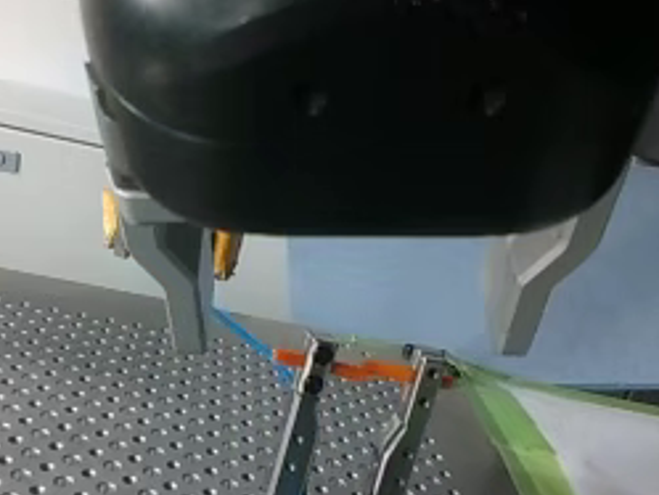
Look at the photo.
Between the slim post at pixel column 292, row 475 and point column 210, row 448, which is nearer the lens? Reply in plain English.
the slim post at pixel column 292, row 475
Camera distance of point column 123, row 424? Reply in plain English.
I'd say 43.8 cm.
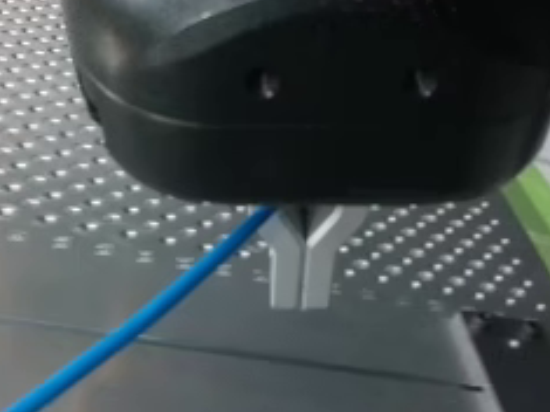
Between point column 122, row 232 and point column 445, row 258, which is nearer the lens? Reply in plain English.
point column 122, row 232
Camera distance of point column 165, row 216? Reply in plain English.
I'd say 37.5 cm.
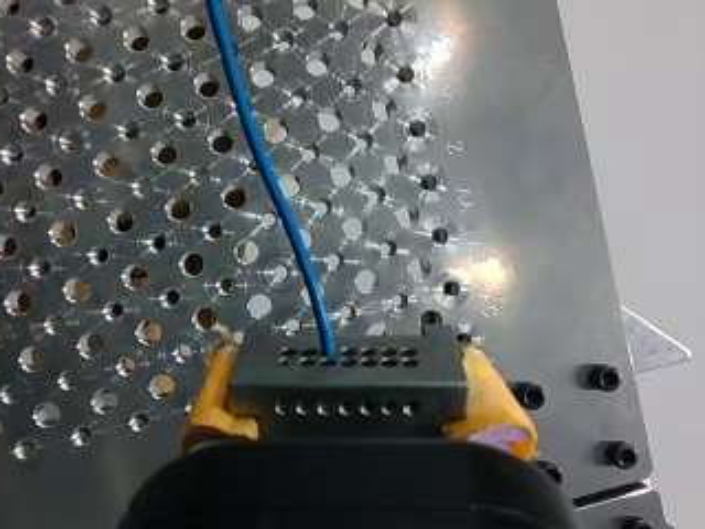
Between point column 501, row 417 and point column 175, row 40, which is nearer the lens? Reply in plain English.
point column 501, row 417
Camera distance of the dark connector block at pixel column 351, row 373? Reply in plain English.
I'd say 11.4 cm.
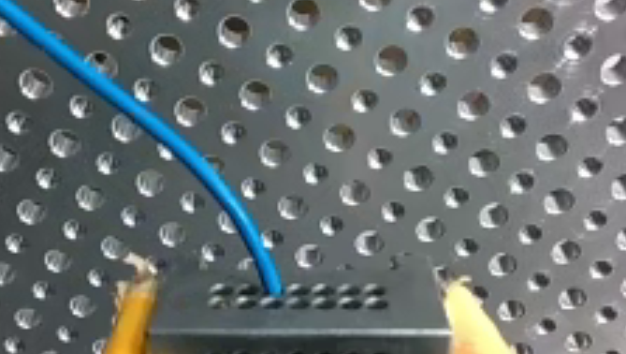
Between point column 357, row 324 and point column 579, row 125, which is nearer the lens? Reply in plain English.
point column 357, row 324
Camera distance of the grey connector at pixel column 301, row 330? Reply in plain English.
I'd say 11.1 cm.
